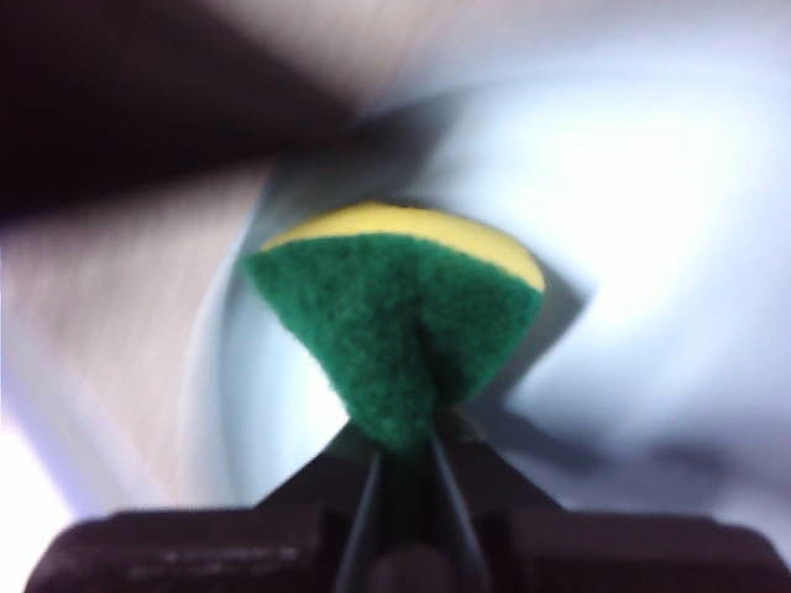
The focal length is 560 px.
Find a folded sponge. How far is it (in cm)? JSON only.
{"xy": [402, 321], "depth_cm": 10.9}
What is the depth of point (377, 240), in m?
0.112
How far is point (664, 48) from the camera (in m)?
0.142
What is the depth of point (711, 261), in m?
0.138
